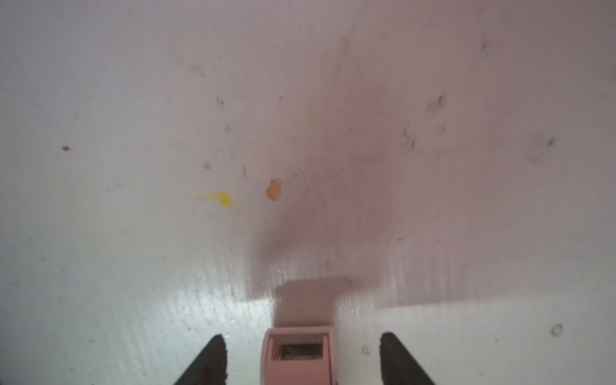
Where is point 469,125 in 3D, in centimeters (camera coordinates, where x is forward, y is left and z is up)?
(9.3, -5.7, 2.2)

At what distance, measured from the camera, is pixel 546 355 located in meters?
0.112

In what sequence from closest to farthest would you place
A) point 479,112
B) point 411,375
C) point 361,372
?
point 411,375 → point 479,112 → point 361,372

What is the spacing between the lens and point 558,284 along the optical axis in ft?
0.344

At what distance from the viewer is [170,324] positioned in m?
0.116

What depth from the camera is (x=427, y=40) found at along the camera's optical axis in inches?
3.46

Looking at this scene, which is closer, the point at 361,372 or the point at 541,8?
the point at 541,8

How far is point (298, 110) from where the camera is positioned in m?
0.094

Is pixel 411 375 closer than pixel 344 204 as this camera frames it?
Yes

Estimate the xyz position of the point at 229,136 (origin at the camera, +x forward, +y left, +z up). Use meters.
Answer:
(0.097, 0.029, 0.019)

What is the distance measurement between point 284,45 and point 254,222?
2.39 inches

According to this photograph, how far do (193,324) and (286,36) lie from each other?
0.116 metres

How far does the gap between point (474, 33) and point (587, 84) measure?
41mm

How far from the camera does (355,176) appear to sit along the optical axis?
99 mm

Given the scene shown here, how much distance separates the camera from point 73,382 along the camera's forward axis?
0.410 feet

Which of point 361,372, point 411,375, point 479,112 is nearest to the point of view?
point 411,375

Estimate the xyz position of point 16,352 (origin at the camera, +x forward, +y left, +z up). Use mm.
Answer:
(122, 138, -71)

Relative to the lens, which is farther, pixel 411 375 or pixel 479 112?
pixel 479 112

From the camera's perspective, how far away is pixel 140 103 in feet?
0.309

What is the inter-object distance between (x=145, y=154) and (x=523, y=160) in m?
0.138

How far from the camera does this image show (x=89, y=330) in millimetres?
117

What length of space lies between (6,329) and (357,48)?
19.0 centimetres
